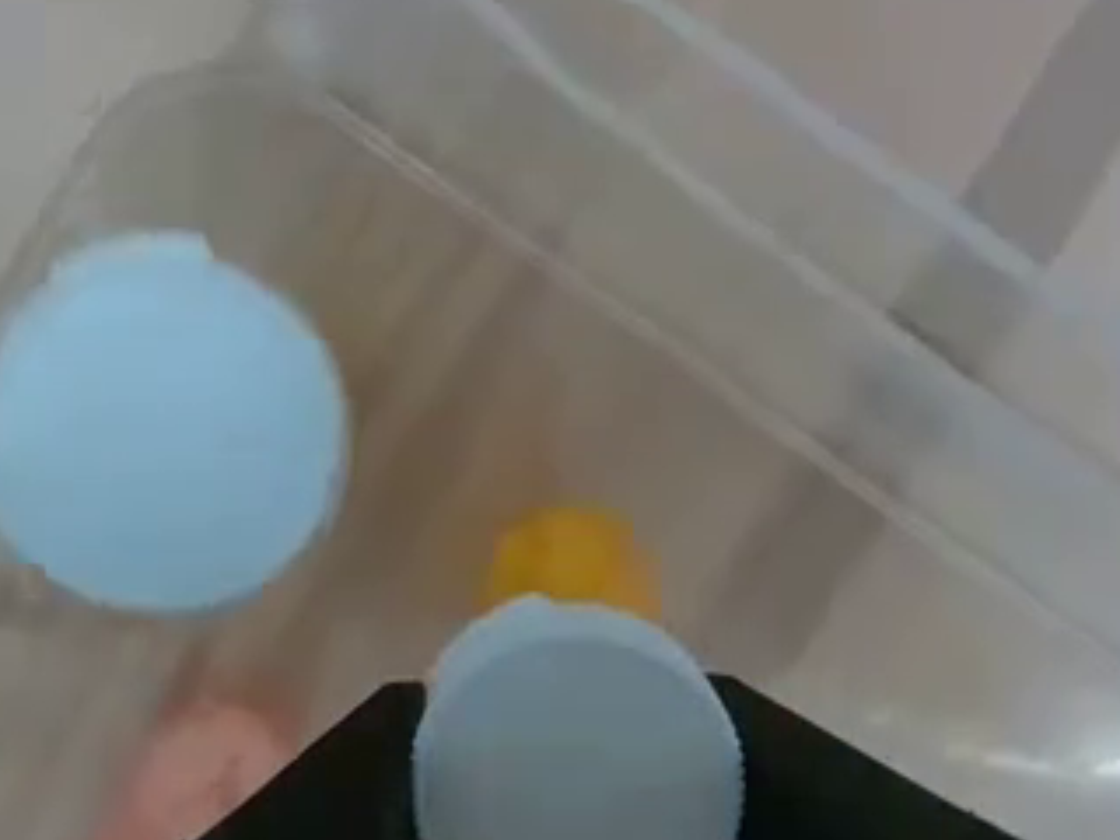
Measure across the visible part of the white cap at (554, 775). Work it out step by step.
Actual size: about 2.5 cm
Opposite edges: (414, 775), (740, 775)
Size in pixels = 740 - 414 = 326 px
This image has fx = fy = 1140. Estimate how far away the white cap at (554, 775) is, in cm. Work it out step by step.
Depth = focal length * actual size / size in pixels = 1140 * 2.5 / 326 = 8.7 cm
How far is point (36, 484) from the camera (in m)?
0.082
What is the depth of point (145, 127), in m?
0.137
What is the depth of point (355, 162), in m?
0.140
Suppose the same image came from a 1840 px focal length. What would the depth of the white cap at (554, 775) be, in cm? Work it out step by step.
Depth = focal length * actual size / size in pixels = 1840 * 2.5 / 326 = 14.1 cm
